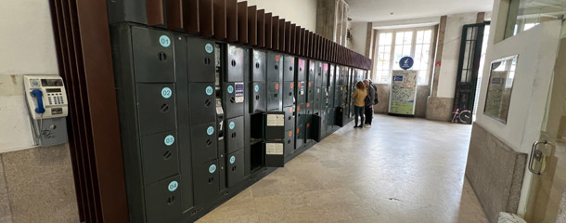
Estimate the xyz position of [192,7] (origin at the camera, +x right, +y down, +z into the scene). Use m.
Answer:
(-0.78, -0.89, 2.04)

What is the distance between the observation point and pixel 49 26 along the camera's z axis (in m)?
1.82

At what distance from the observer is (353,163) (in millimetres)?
4191

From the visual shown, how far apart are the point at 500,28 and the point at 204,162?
405cm

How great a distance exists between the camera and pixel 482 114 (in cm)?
332

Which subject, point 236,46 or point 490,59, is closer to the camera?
point 236,46

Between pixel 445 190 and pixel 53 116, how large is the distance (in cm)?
436

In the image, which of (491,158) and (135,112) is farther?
(491,158)

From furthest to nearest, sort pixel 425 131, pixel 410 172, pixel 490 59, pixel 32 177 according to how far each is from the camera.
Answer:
pixel 425 131 > pixel 410 172 > pixel 490 59 > pixel 32 177

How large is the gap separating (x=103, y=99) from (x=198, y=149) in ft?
3.03

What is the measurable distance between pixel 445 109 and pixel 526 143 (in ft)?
26.5

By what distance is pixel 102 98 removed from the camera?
70.1 inches

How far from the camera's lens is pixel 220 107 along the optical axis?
8.70 feet

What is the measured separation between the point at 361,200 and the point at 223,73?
227 centimetres

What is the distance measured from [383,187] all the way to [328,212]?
1092mm

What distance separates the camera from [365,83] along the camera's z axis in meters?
7.24

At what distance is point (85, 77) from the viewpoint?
5.52 ft

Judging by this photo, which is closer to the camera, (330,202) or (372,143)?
(330,202)

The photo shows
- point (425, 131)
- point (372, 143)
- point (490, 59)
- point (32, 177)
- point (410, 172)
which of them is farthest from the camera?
point (425, 131)

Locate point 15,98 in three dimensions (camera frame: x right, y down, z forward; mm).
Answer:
(-1932, -97, 1714)

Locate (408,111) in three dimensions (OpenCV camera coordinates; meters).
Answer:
(5.11, -0.02, 9.66)

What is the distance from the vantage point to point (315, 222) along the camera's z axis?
2.53 m

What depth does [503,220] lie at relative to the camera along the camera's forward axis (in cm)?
213
